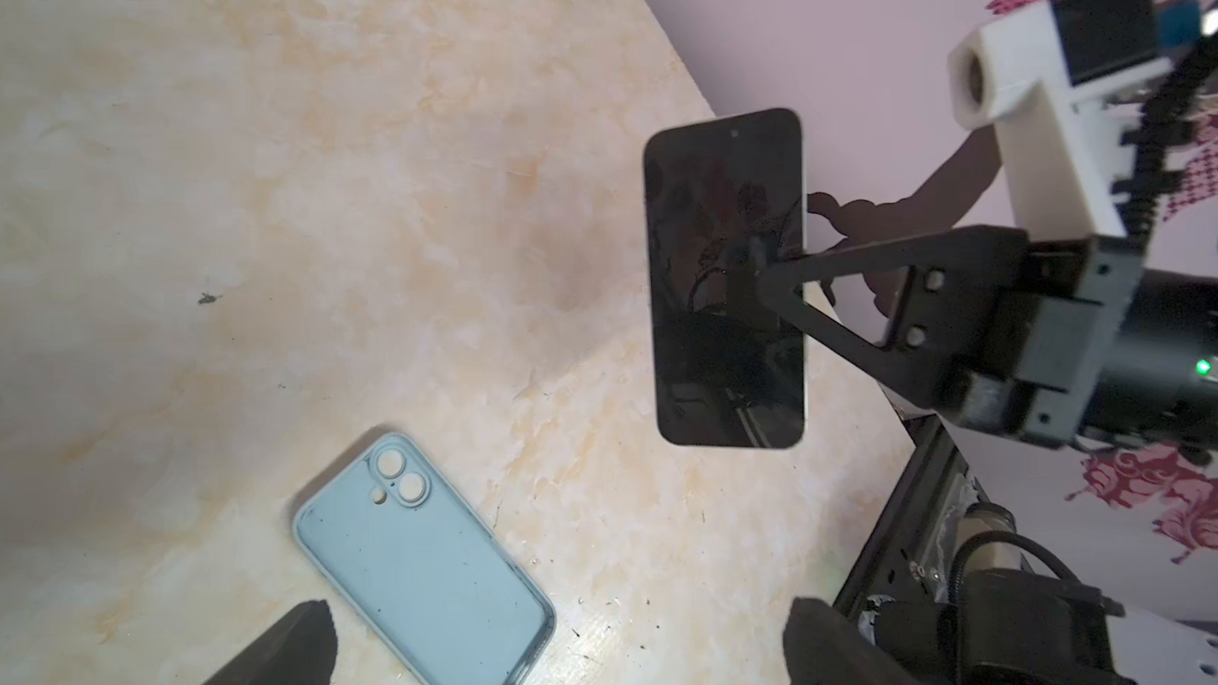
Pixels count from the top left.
I need the length of the phone case at (415, 563).
A. 153 mm
B. 390 mm
C. 244 mm
D. 622 mm
A
What is the distance between the camera and the phone case at (415, 563)?
A. 269 mm
B. 128 mm
C. 566 mm
D. 1189 mm
A
